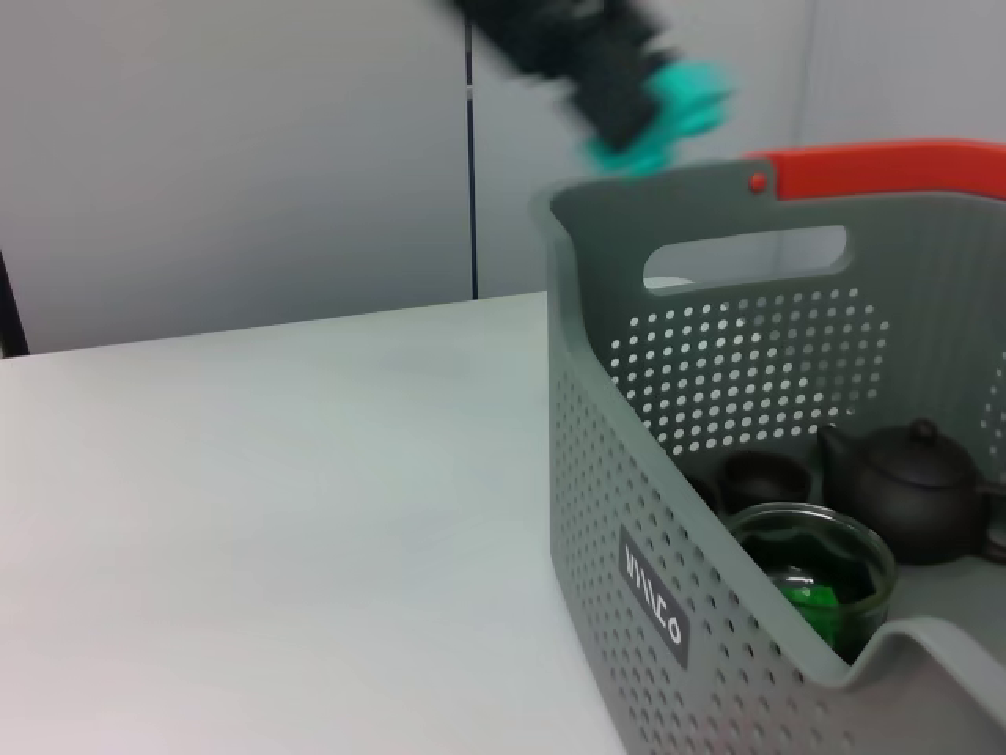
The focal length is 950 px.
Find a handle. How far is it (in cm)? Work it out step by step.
Location: (881, 170)
Edges: (876, 142), (876, 192)
Apparent size = 192 − 142 = 50 px
Actual size ≈ 2.4 cm
Depth = focal length × actual size / apparent size = 950 × 2.4 / 50 = 45.6 cm
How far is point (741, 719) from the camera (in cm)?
27.7
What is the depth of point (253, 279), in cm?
84.6
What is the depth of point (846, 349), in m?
0.519
